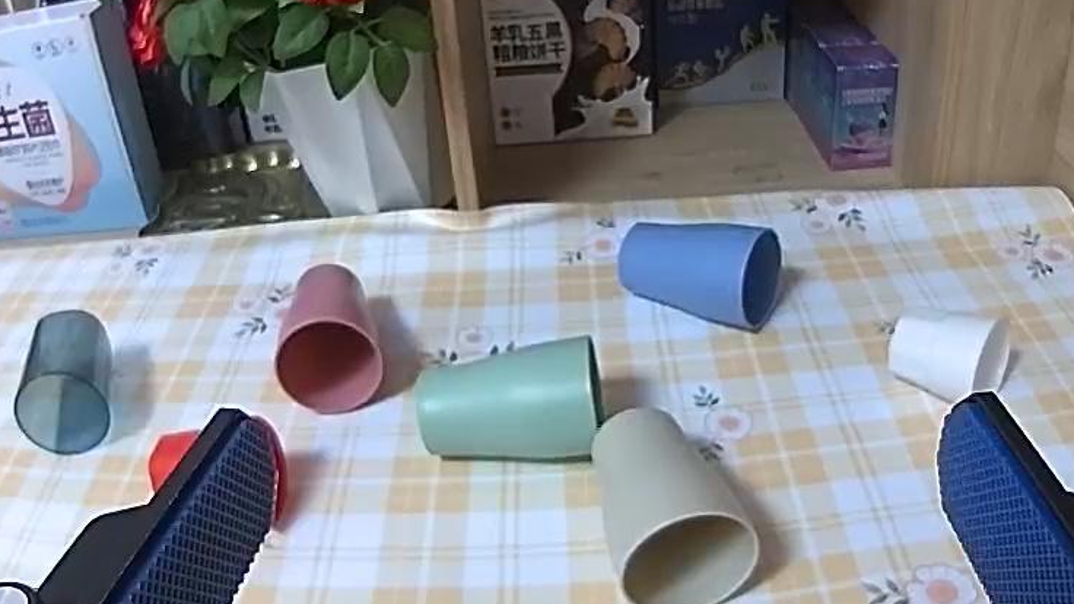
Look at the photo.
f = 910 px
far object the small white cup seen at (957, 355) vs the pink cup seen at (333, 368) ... the pink cup
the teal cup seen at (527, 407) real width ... 6 centimeters
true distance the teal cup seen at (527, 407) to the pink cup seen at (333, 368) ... 18 centimeters
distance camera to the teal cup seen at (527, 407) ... 50 centimeters
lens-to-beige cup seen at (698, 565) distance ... 44 centimeters
